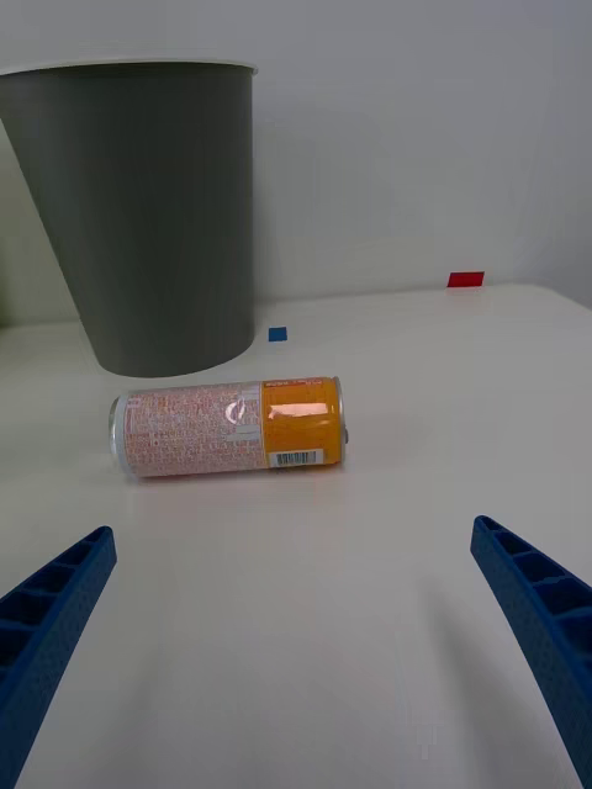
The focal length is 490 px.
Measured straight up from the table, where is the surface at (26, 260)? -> Its height is 74 millimeters.
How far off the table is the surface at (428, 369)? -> It's 0 millimeters up.
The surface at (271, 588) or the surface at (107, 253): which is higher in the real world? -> It's the surface at (107, 253).
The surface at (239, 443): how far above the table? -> It's 31 millimeters up.
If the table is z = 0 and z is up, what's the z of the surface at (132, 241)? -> It's 118 millimeters up.
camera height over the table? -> It's 183 millimeters up.
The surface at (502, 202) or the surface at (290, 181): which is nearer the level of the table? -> It's the surface at (502, 202).
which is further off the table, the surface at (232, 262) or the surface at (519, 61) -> It's the surface at (519, 61).
